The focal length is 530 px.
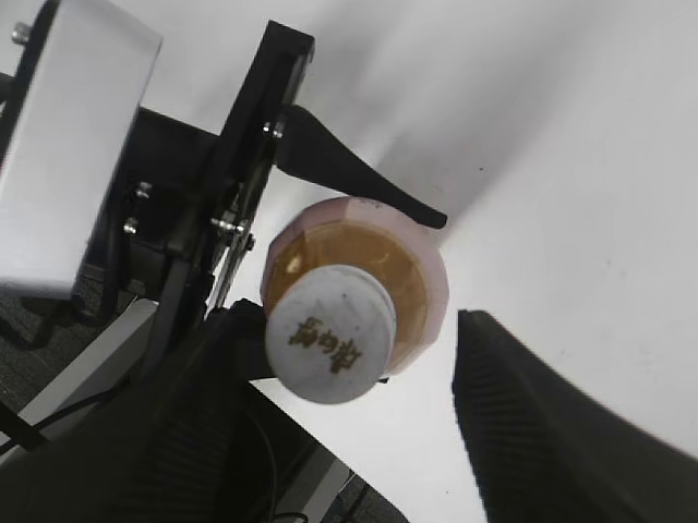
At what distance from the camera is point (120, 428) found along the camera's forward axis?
0.076 meters

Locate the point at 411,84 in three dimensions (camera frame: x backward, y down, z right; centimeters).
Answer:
(-32.4, -9.5, 3.6)

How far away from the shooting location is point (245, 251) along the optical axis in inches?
8.87

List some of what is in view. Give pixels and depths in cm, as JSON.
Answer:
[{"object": "cap", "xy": [328, 335], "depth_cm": 11.5}]

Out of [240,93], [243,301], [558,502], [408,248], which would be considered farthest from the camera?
[243,301]

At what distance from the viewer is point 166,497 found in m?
0.079

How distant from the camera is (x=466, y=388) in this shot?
0.110m

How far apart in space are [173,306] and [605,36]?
275mm

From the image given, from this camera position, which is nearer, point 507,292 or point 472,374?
point 472,374

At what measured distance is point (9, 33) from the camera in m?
0.357

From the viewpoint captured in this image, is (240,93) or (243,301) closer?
(240,93)

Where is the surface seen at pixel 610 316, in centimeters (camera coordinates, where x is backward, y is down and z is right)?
(-32.4, 4.5, 15.5)

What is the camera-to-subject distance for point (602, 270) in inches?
12.64

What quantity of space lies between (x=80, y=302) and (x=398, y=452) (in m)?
0.232

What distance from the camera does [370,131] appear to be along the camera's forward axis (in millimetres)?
332

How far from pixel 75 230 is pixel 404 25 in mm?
255

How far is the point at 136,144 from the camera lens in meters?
0.171

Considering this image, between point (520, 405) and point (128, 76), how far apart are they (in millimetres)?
104
